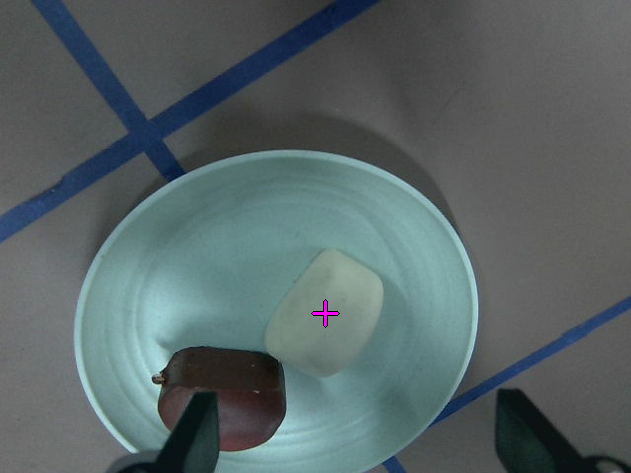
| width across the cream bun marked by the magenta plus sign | 4.8 cm |
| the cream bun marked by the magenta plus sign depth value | 23.1 cm |
